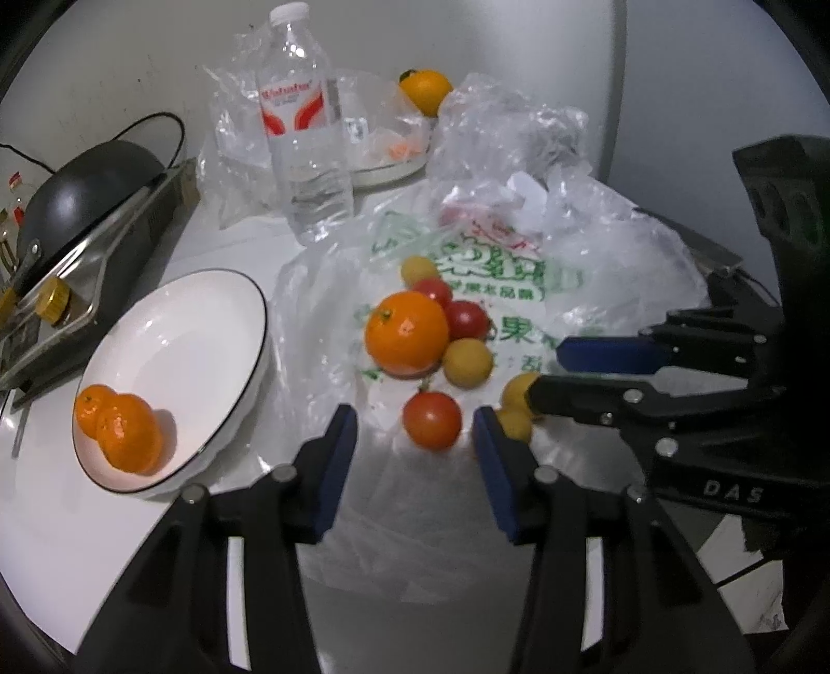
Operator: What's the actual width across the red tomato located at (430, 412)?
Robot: Roughly 26 millimetres.
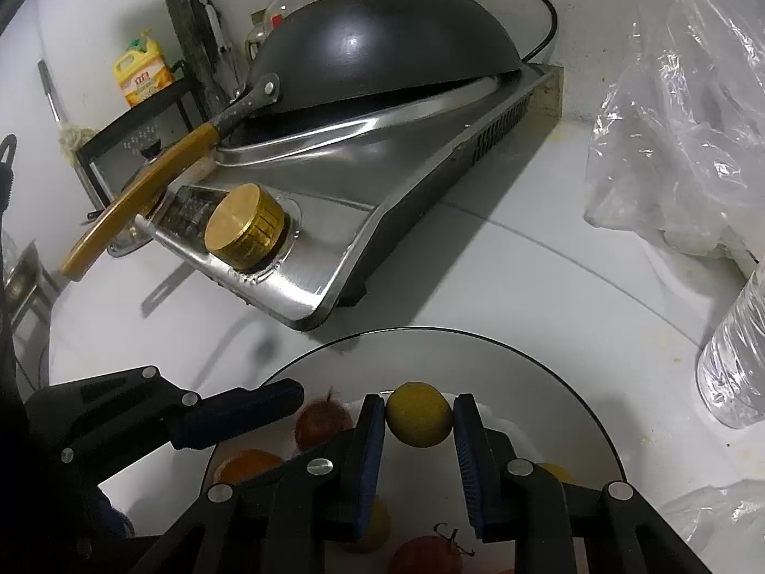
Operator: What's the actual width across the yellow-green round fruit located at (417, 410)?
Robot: Roughly 23 millimetres.
